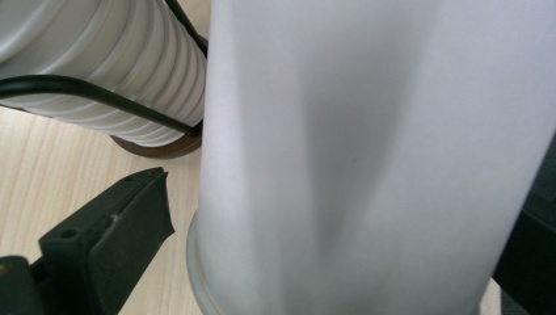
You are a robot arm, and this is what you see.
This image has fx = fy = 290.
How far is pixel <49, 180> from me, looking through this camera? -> 232 millimetres
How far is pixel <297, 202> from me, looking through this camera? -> 58 millimetres
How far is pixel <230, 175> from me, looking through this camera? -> 61 millimetres
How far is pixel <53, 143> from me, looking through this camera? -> 238 millimetres
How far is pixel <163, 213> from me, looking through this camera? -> 81 millimetres
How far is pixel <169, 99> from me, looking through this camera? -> 167 millimetres
